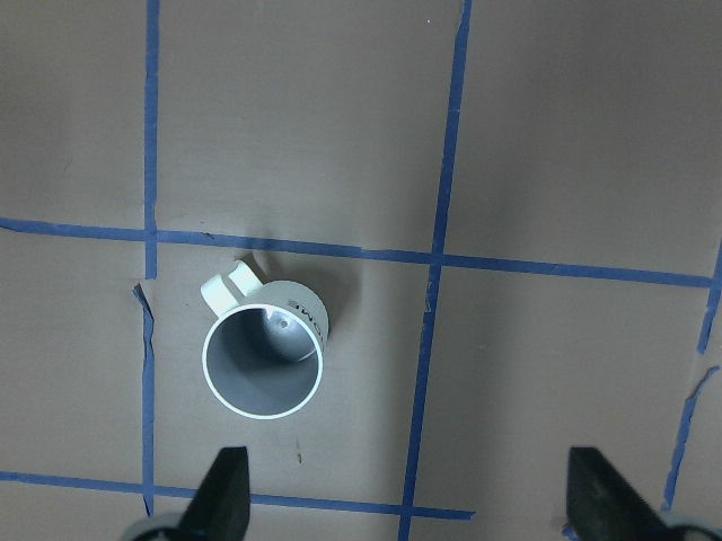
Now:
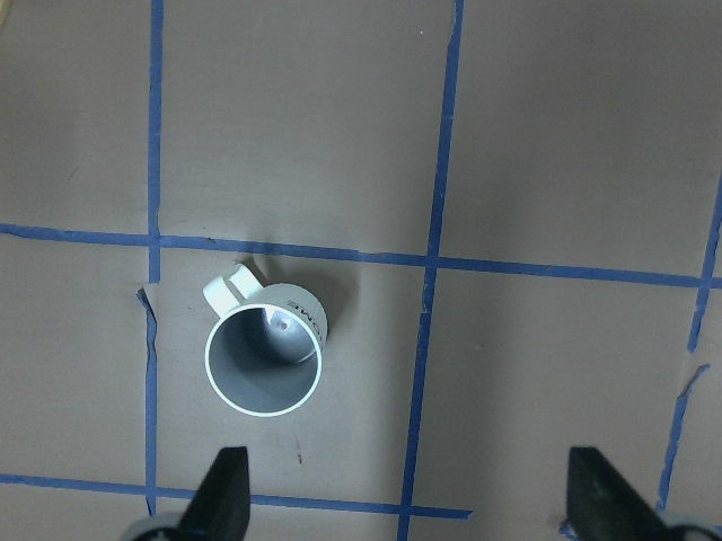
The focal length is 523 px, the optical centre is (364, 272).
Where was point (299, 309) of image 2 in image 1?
[300, 309]
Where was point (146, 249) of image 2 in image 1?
[142, 244]
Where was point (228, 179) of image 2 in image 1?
[227, 173]
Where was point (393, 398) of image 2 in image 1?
[395, 398]
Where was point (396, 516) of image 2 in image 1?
[397, 517]
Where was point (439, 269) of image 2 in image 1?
[443, 267]
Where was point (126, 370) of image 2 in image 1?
[123, 367]
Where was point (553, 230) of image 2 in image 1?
[561, 228]
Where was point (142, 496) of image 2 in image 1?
[139, 495]
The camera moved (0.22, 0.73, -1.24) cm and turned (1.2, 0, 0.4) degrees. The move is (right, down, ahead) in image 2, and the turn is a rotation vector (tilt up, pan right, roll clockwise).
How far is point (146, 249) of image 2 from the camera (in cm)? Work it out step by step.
Match in image 1: (142, 244)
Lens distortion: small
With the camera's turn undone = (142, 244) rotated by (-1.2, 0, -0.4) degrees = (142, 257)
Disparity in y = 257 − 249 = 8 px, too small to triangulate
Estimated depth ≈ 45.4 cm
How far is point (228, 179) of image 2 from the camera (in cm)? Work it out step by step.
Match in image 1: (227, 173)
Lens distortion: small
With the camera's turn undone = (227, 173) rotated by (-1.2, 0, -0.4) degrees = (227, 185)
Disparity in y = 185 − 179 = 6 px, too small to triangulate
Estimated depth ≈ 44.3 cm
